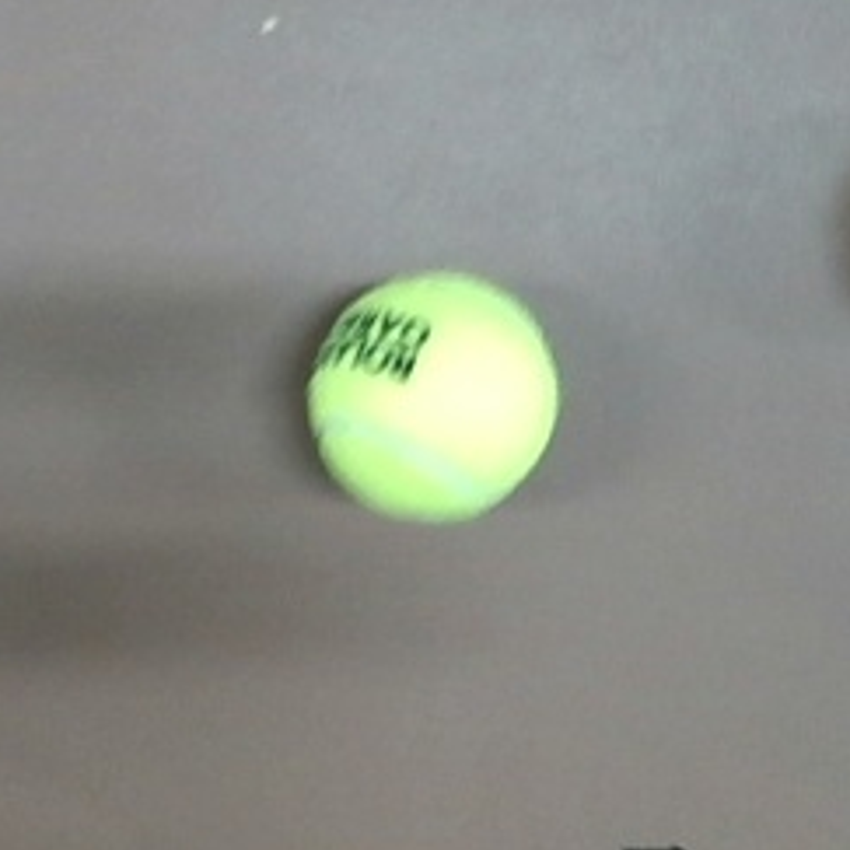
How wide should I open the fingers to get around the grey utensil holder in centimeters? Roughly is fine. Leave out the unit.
Not in frame.
